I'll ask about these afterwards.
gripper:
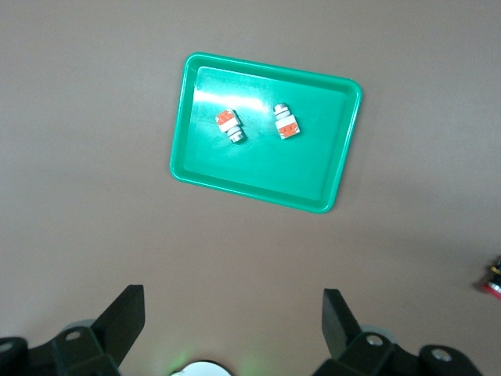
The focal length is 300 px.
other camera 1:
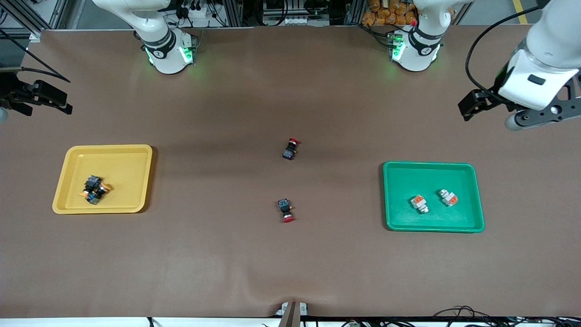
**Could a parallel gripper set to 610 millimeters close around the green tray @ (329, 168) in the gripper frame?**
yes

